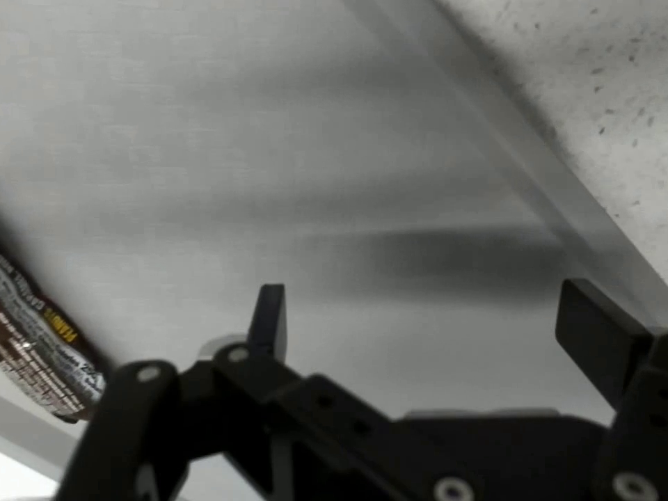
The estimated depth of the spot at (277, 289) from the camera is 15.2 centimetres.
Comparing the spot at (600, 187) and the spot at (171, 30), the smaller distance from the camera belongs to the spot at (171, 30).
The distance from the camera to the spot at (450, 120) minus the distance to the spot at (657, 438) comes out to 10.7 centimetres.
Seen from the camera, the spot at (203, 239) lies at a depth of 21.7 centimetres.
The actual distance between the spot at (657, 438) and the spot at (398, 76) is close to 13.8 centimetres.
Going straight from the spot at (600, 187) to the spot at (450, 120) covers 6.9 centimetres.
